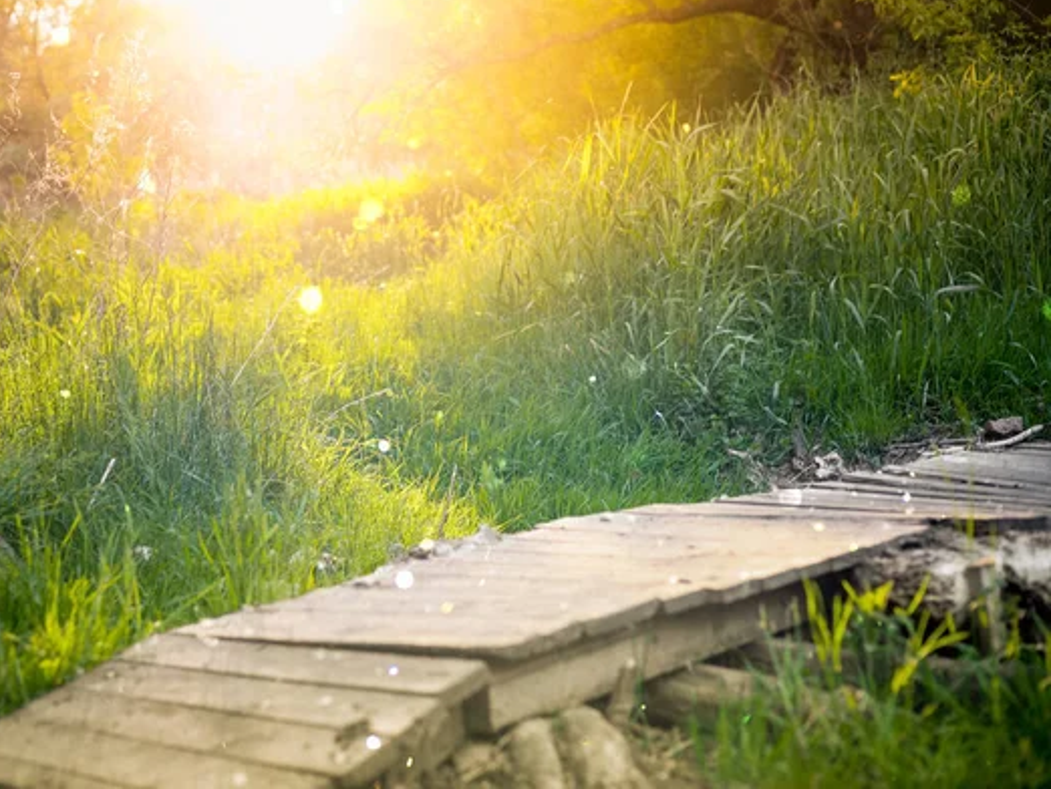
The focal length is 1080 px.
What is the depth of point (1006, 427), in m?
5.164
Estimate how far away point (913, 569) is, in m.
2.957
